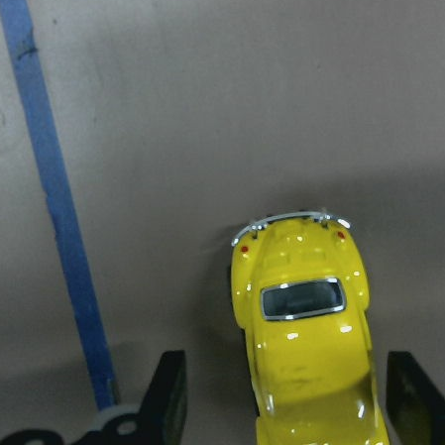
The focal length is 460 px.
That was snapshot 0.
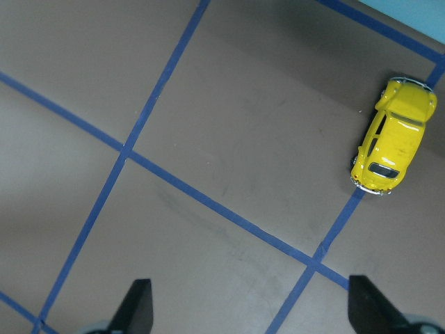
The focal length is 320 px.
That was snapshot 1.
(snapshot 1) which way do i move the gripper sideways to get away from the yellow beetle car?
left
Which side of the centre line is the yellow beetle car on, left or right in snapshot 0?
right
